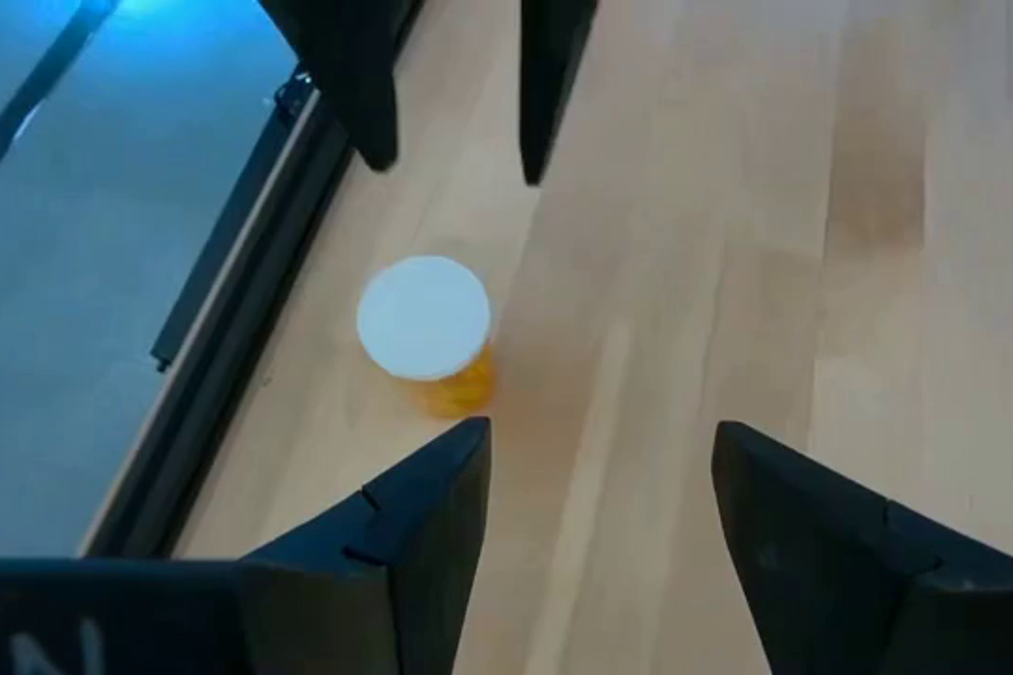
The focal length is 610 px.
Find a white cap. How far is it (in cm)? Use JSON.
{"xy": [424, 302], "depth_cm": 20.6}
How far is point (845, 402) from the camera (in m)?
0.264
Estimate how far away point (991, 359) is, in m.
0.271
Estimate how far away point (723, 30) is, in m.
0.348
